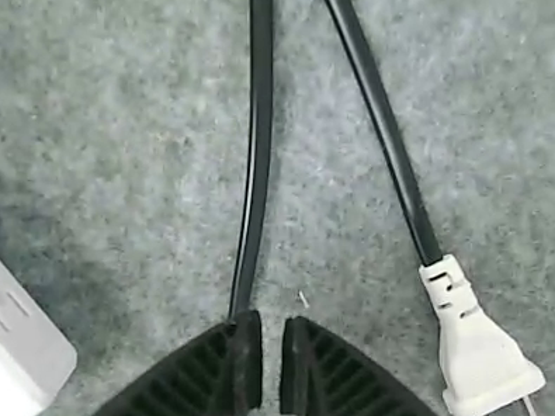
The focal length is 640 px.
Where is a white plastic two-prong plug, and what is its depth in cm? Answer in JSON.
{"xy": [489, 373], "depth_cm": 15.6}
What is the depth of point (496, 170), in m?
0.160
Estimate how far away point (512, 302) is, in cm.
16.7
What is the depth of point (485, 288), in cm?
16.6
